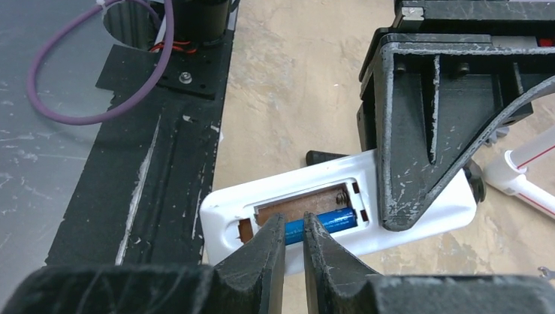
Tell me the distance from the viewpoint to the point at (x=456, y=218).
Answer: Estimated at 0.148m.
Tell me the distance from the viewpoint to the point at (x=311, y=197).
Answer: Estimated at 0.159m.
Tell me the distance from the viewpoint to the point at (x=4, y=248).
Answer: Estimated at 0.243m.
Tell me the distance from the viewpoint to the point at (x=441, y=164).
Answer: Estimated at 0.142m.
Tell me the distance from the viewpoint to the point at (x=287, y=219).
Answer: Estimated at 0.156m.
Tell me the distance from the viewpoint to the point at (x=49, y=248).
Answer: Estimated at 0.250m.
I want to know how far the point at (x=486, y=254) is from the camera.
Answer: The depth is 0.358m.
